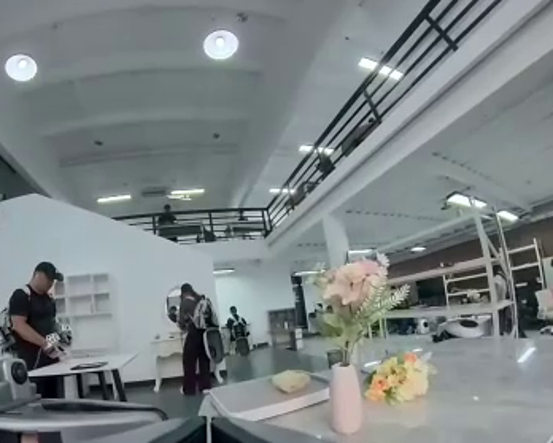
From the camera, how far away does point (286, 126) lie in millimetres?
5345

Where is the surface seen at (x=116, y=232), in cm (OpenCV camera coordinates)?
(-250.8, 4.9, 333.3)

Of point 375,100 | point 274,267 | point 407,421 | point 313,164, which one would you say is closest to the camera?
point 407,421

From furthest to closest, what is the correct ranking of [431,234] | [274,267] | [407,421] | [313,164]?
[274,267] → [313,164] → [431,234] → [407,421]

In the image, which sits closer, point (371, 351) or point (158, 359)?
point (158, 359)

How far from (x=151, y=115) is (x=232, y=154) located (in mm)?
2674

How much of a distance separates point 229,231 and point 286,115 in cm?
281.9

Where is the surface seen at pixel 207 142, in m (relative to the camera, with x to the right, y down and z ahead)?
(-1.831, -2.295, 6.735)

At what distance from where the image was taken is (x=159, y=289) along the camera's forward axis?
328.7 centimetres

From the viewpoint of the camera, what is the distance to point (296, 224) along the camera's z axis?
4.63 meters

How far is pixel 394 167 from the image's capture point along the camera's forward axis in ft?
9.13

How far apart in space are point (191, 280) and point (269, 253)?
7.392ft

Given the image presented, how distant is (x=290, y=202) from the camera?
540.3cm

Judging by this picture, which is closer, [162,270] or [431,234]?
[431,234]

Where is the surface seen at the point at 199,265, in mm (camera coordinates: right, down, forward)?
(-1259, 703, 3788)

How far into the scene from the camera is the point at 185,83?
5021 millimetres

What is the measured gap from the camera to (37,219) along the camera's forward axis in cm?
286.6

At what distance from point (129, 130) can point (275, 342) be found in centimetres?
652.1

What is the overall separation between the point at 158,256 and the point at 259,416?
3629mm

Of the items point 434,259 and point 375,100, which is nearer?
point 375,100

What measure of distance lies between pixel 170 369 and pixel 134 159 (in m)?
6.00

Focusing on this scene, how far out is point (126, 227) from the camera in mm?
3444

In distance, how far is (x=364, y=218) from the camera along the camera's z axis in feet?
15.71
